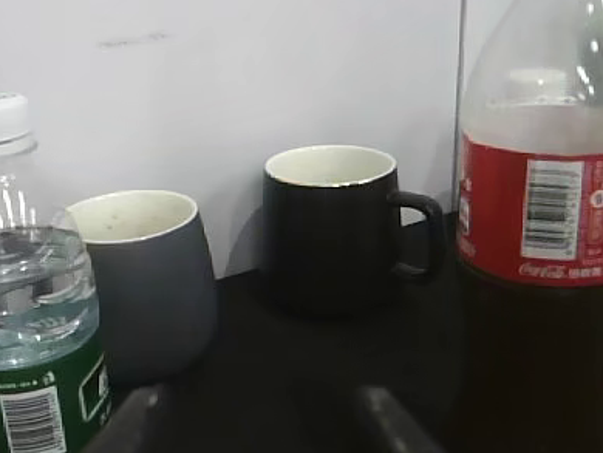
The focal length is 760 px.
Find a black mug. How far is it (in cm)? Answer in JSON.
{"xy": [333, 198], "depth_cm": 41.0}
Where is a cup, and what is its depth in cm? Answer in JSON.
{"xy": [150, 306], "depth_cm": 37.4}
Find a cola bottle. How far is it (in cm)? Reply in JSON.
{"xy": [563, 108], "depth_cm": 22.2}
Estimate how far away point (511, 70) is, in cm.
23.2
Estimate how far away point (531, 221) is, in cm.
22.9
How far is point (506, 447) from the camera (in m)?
0.264
